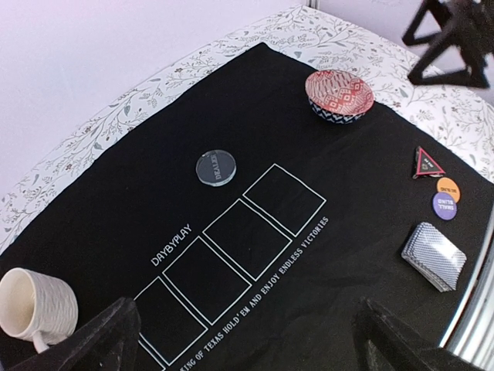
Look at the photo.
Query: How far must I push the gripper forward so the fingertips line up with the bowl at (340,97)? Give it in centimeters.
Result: 40.3 cm
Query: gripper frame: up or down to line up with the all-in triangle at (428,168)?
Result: down
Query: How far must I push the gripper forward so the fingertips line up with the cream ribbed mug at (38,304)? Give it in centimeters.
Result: 7.4 cm
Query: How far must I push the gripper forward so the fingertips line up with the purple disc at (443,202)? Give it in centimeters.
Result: 22.3 cm
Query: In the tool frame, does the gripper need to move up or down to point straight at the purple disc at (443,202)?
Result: down
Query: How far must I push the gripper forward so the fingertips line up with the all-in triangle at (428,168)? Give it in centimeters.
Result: 27.2 cm
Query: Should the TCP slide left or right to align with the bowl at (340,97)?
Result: right
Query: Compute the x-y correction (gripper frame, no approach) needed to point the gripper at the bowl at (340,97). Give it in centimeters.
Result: 17.4 cm right; 3.7 cm up
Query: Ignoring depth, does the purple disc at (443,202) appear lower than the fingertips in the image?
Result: no
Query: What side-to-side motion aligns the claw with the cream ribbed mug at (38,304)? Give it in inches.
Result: 9.6 in left
